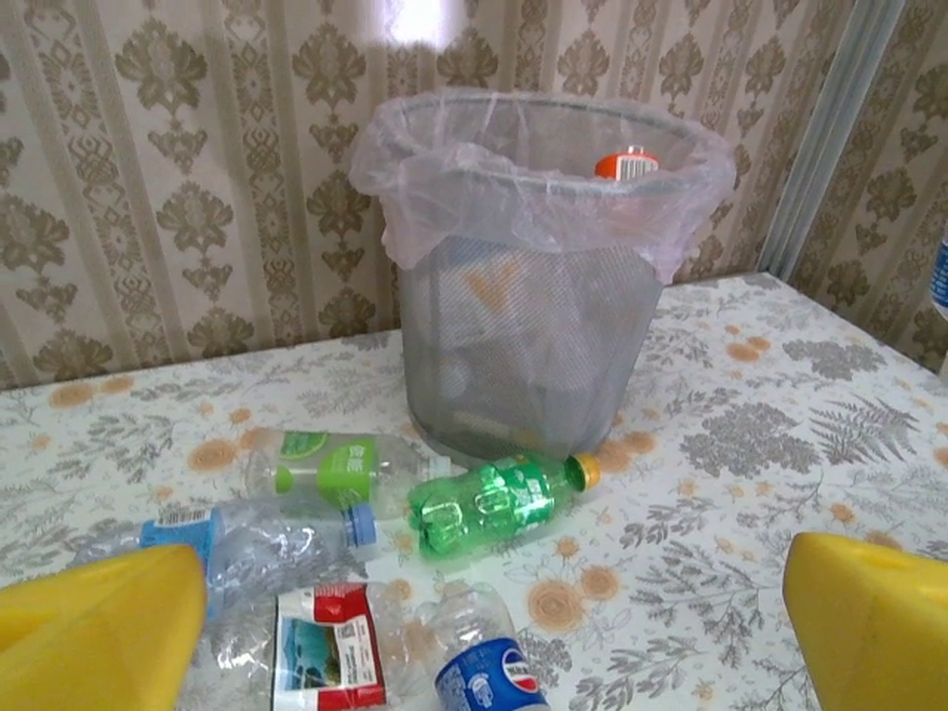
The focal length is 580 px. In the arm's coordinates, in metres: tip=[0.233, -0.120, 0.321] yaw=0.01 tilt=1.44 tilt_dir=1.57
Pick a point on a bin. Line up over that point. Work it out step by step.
Bin: at (519, 341)
Spot straight below the gripper: below the picture
Error right in the picture: about 0.037 m
Error up in the picture: about 0.305 m
Picture right, in the arm's axes = (cos(yaw), sin(yaw)) = (cos(0.01), sin(0.01)) = (1.000, 0.010)
Picture up, in the arm's axes = (-sin(yaw), cos(yaw)) = (-0.010, 1.000)
Move = error right * picture right + error up * picture up = 0.037 * (1.000, 0.010) + 0.305 * (-0.010, 1.000) = (0.034, 0.305) m
New position = tip + move = (0.233, -0.120) + (0.034, 0.305) = (0.267, 0.185) m
Length of the move = sqrt(0.034^2 + 0.305^2) = 0.307 m
Lined up already (within 0.02 m)? 0.307 >= 0.02, so no
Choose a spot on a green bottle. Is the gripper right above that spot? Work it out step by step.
Green bottle: at (496, 504)
Spot straight below the gripper: below the picture
Error right in the picture: about 0.026 m
Error up in the picture: about 0.243 m
Picture right, in the arm's axes = (cos(yaw), sin(yaw)) = (cos(0.01), sin(0.01)) = (1.000, 0.010)
Picture up, in the arm's axes = (-sin(yaw), cos(yaw)) = (-0.010, 1.000)
Move = error right * picture right + error up * picture up = 0.026 * (1.000, 0.010) + 0.243 * (-0.010, 1.000) = (0.024, 0.243) m
New position = tip + move = (0.233, -0.120) + (0.024, 0.243) = (0.257, 0.123) m
Length of the move = sqrt(0.024^2 + 0.243^2) = 0.244 m
Lined up (within 0.02 m)? 0.244 >= 0.02, so no
